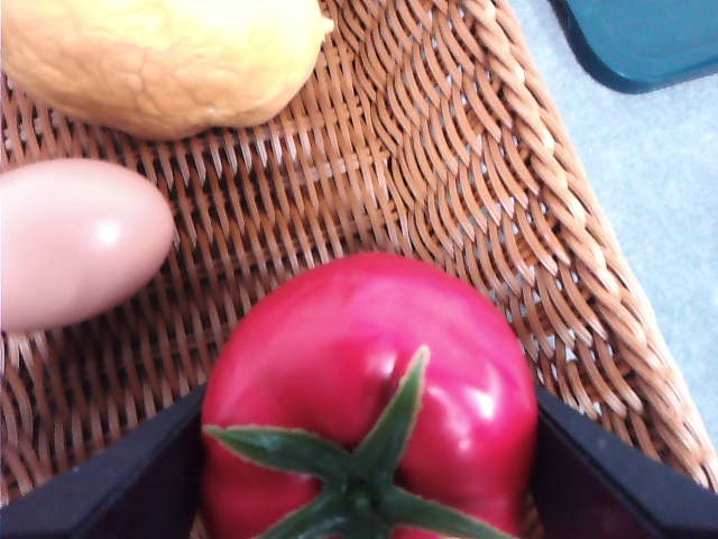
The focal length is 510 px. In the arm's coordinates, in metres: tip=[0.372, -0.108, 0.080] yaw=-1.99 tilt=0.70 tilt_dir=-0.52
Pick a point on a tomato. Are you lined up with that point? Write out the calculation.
Tomato: pixel (370, 382)
Where the gripper would land if lowered straight down: (371, 392)
Gap right in the picture ≈ -0.003 m
Gap up in the picture ≈ -0.003 m
Picture right, in the arm's axes = (cos(yaw), sin(yaw)) = (cos(-1.99), sin(-1.99)) = (-0.407, -0.913)
Picture up, in the arm's axes = (-sin(yaw), cos(yaw)) = (0.913, -0.407)
Move = gap right × picture right + gap up × picture up = -0.003 × (-0.407, -0.913) + (-0.003) × (0.913, -0.407) = (-0.002, 0.004) m
Target = tip + move = (0.372, -0.108) + (-0.002, 0.004) = (0.370, -0.104) m
Distance to move = √((-0.002)² + 0.004²) = 0.004 m
Lined up (within 0.02 m)? 0.004 < 0.02, so yes
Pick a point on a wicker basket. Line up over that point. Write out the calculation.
Wicker basket: pixel (495, 167)
Where the gripper would land if lowered straight down: (371, 392)
Gap right in the picture ≈ 0.037 m
Gap up in the picture ≈ 0.064 m
Picture right, in the arm's axes = (cos(yaw), sin(yaw)) = (cos(-1.99), sin(-1.99)) = (-0.407, -0.913)
Picture up, in the arm's axes = (-sin(yaw), cos(yaw)) = (0.913, -0.407)
Move = gap right × picture right + gap up × picture up = 0.037 × (-0.407, -0.913) + 0.064 × (0.913, -0.407) = (0.043, -0.060) m
Target = tip + move = (0.372, -0.108) + (0.043, -0.060) = (0.415, -0.168) m
Distance to move = √(0.043² + (-0.060)²) = 0.074 m
Lined up before the move (within 0.02 m)? 0.074 ≥ 0.02, so no
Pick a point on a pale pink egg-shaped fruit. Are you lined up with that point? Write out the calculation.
Pale pink egg-shaped fruit: pixel (72, 241)
Where the gripper would land if lowered straight down: (371, 392)
Gap right in the picture ≈ -0.076 m
Gap up in the picture ≈ 0.038 m
Picture right, in the arm's axes = (cos(yaw), sin(yaw)) = (cos(-1.99), sin(-1.99)) = (-0.407, -0.913)
Picture up, in the arm's axes = (-sin(yaw), cos(yaw)) = (0.913, -0.407)
Move = gap right × picture right + gap up × picture up = -0.076 × (-0.407, -0.913) + 0.038 × (0.913, -0.407) = (0.066, 0.054) m
Target = tip + move = (0.372, -0.108) + (0.066, 0.054) = (0.438, -0.054) m
Distance to move = √(0.066² + 0.054²) = 0.085 m
Lined up (within 0.02 m)? 0.085 ≥ 0.02, so no
